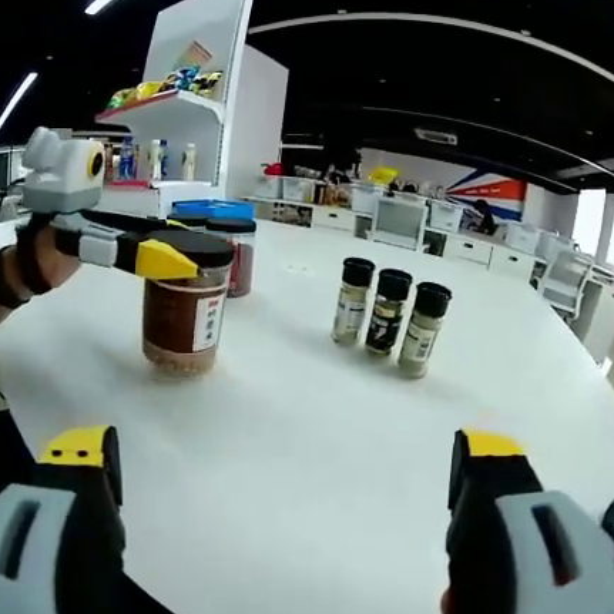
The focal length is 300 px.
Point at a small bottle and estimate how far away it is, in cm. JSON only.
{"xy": [359, 269], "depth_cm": 35.1}
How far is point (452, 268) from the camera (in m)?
0.891
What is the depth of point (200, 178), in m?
1.301
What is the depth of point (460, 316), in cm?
50.8
